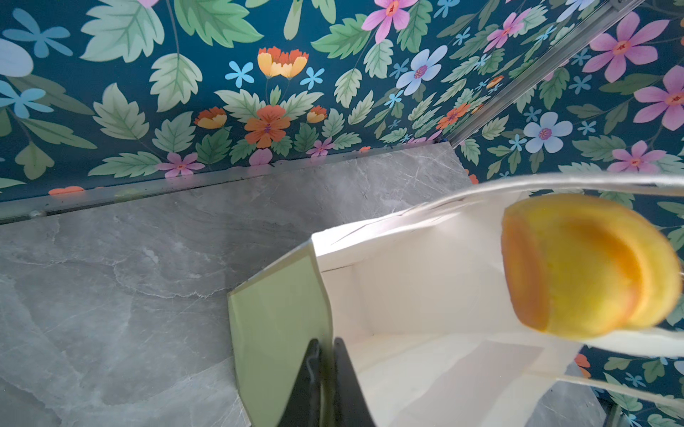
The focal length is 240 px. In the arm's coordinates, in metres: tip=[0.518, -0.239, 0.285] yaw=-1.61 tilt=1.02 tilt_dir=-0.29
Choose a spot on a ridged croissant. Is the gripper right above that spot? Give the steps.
Ridged croissant: at (588, 262)
Where the gripper would land: (293, 355)
Error right in the picture ≈ 0.084 m
Error up in the picture ≈ 0.027 m
Picture right, in the arm's axes = (cos(yaw), sin(yaw)) = (cos(-1.61), sin(-1.61)) = (-0.039, -0.999)
Picture up, in the arm's axes = (-sin(yaw), cos(yaw)) = (0.999, -0.039)
Move = error right * picture right + error up * picture up = 0.084 * (-0.039, -0.999) + 0.027 * (0.999, -0.039) = (0.024, -0.085) m
Goal = tip + move = (0.518, -0.239) + (0.024, -0.085) = (0.542, -0.324) m
Distance to move = sqrt(0.024^2 + (-0.085)^2) = 0.088 m
Lined up (within 0.02 m)? 0.088 >= 0.02, so no
